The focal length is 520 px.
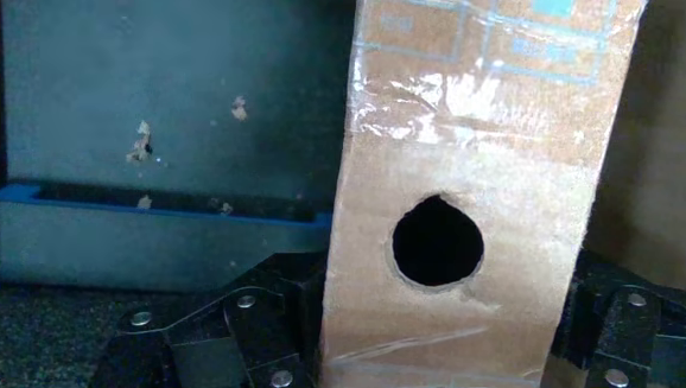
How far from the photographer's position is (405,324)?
4.42 inches

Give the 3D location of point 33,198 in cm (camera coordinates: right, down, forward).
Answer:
(-14.0, 0.3, 24.9)

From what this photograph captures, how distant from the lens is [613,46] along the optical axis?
9.7 centimetres

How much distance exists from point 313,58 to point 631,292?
192mm

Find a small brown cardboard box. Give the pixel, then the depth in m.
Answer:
(480, 184), 0.104 m

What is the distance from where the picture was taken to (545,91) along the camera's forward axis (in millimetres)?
99

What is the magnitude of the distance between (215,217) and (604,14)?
0.646 feet

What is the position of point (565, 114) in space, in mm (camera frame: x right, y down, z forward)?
(45, -16, 100)

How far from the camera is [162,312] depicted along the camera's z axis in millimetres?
114

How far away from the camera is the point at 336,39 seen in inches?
10.14

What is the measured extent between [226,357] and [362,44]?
0.228ft

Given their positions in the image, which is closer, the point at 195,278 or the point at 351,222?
the point at 351,222

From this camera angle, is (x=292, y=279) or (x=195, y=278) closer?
(x=292, y=279)

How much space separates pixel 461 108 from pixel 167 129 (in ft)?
0.641

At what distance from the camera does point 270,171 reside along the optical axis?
0.893 feet

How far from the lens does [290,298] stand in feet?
0.392

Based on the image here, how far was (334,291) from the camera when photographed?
111 mm
